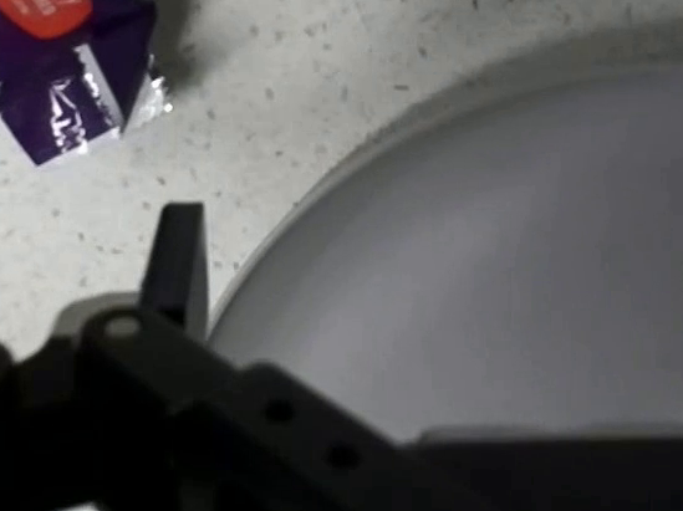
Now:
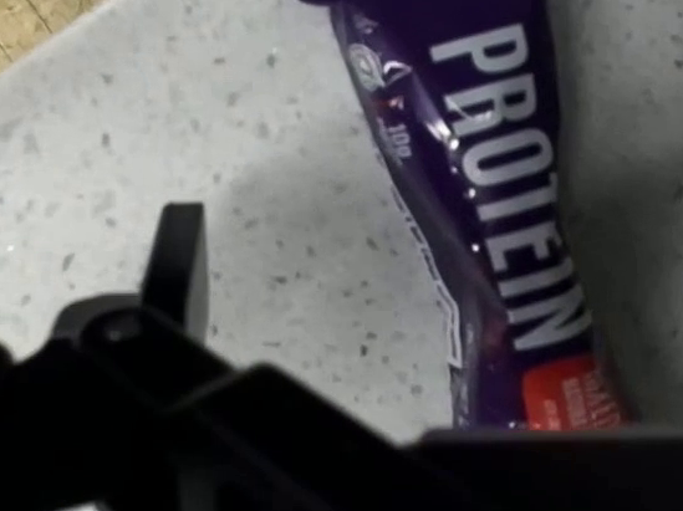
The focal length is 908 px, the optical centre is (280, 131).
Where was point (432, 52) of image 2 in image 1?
out of view
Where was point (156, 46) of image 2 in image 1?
out of view
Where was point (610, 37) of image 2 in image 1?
out of view
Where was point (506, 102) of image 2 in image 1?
out of view
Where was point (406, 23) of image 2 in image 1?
out of view
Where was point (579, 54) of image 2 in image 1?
out of view
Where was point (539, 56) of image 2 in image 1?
out of view
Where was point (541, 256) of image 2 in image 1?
out of view
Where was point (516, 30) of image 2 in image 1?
out of view
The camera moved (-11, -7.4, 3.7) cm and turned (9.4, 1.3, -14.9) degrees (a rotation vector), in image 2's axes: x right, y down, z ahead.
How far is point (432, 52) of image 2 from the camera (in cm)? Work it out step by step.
Match in image 1: out of view, so can't triangulate
Depth ≈ 15.9 cm
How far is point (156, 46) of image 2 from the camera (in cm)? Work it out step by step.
Match in image 1: out of view, so can't triangulate
Depth ≈ 18.3 cm
